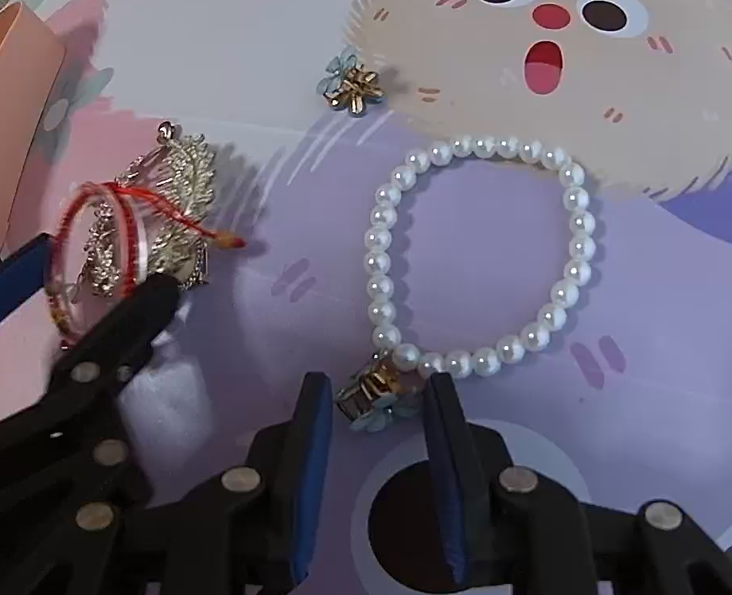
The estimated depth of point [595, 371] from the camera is 12 centimeters.
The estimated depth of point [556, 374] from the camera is 13 centimeters.
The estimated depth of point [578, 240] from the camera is 13 centimeters.
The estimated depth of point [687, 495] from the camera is 11 centimeters.
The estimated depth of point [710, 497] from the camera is 10 centimeters.
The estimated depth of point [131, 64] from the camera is 21 centimeters.
